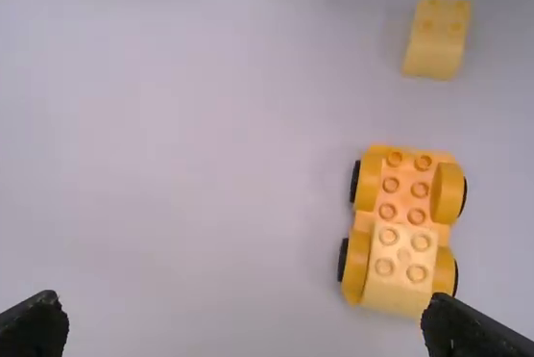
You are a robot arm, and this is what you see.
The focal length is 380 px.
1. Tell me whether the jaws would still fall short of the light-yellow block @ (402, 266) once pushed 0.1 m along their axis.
no
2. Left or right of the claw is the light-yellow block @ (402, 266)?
Right!
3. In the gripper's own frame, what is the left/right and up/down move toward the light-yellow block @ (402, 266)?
Right: 0.083 m, down: 0.053 m
